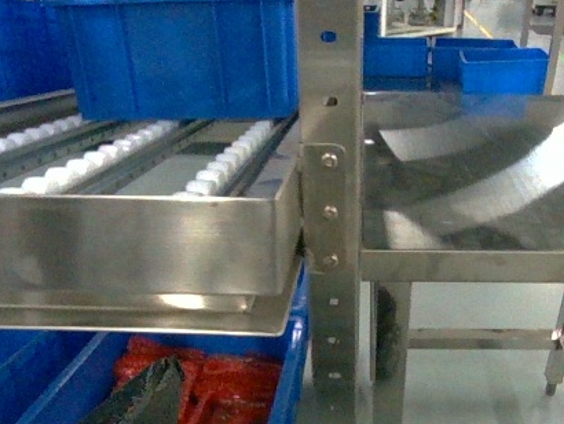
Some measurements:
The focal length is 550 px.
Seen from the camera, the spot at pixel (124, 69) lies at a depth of 32.9in.
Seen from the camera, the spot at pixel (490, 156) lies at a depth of 30.6in.
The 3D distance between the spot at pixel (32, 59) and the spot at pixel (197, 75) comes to 13.7in.
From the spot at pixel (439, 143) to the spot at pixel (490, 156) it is 3.2in.
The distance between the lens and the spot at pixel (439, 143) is 32.6in.
